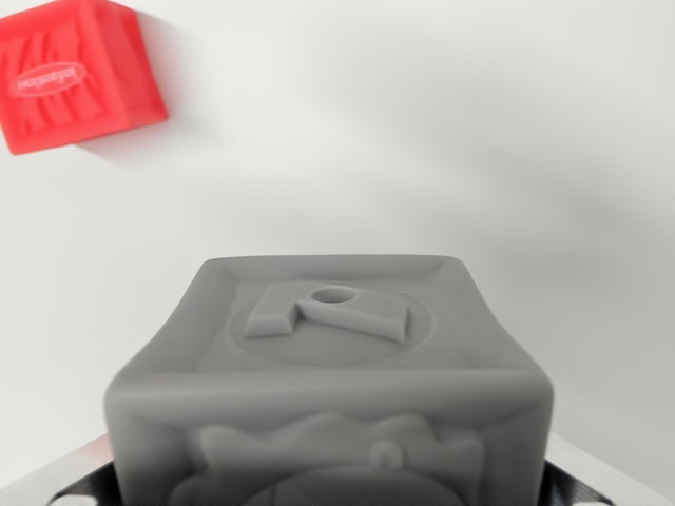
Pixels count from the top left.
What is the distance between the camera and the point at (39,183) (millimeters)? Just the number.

285

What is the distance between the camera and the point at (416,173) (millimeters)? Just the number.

283

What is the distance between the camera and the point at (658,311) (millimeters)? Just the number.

305

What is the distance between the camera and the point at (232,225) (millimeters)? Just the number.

291

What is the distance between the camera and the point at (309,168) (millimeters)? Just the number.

283

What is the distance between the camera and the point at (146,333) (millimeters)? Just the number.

308

